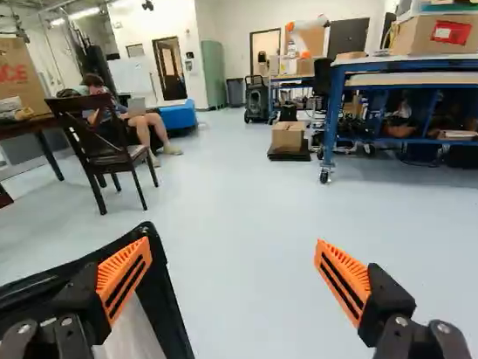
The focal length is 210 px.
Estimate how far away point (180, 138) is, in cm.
390.7
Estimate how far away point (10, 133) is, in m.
1.446
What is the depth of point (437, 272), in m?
1.051
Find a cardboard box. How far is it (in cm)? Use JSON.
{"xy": [434, 34], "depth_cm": 129.5}
